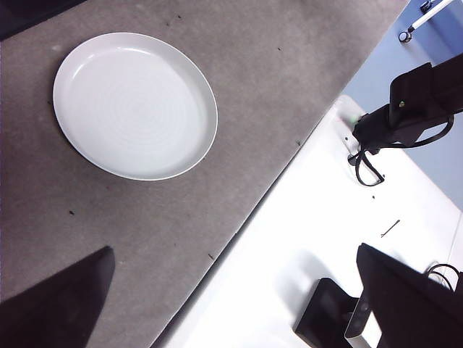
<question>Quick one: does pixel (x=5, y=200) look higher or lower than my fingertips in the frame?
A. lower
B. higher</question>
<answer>B</answer>
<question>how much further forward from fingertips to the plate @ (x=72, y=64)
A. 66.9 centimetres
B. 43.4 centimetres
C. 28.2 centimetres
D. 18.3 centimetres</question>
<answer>C</answer>
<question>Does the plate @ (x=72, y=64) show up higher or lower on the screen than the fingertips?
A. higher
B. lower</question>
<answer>A</answer>
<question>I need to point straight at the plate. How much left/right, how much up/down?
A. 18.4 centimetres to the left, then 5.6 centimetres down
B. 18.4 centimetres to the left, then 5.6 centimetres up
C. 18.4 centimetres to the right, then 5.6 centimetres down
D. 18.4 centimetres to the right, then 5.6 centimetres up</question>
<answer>B</answer>
